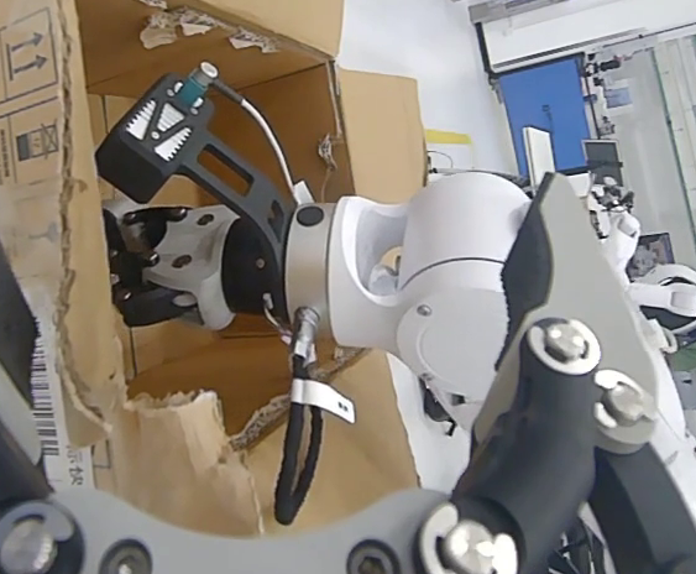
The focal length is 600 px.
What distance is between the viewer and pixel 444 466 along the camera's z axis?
3.32 metres

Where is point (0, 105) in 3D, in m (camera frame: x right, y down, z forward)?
(-0.149, -0.075, 0.226)

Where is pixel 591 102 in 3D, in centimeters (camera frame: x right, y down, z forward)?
(245.6, -185.4, 610.9)

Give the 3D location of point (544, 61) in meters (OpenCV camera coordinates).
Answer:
(2.000, -2.259, 5.982)

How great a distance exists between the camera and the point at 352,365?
1.448ft

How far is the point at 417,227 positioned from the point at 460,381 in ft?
0.25

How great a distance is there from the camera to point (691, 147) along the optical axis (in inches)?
242.20

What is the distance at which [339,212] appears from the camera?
31.1 cm

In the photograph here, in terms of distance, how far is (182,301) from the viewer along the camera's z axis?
0.33 metres

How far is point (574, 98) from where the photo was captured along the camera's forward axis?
6.04 metres

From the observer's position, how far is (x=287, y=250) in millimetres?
308

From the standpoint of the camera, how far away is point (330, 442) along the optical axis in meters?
0.39

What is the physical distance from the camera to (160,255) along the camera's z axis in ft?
1.08
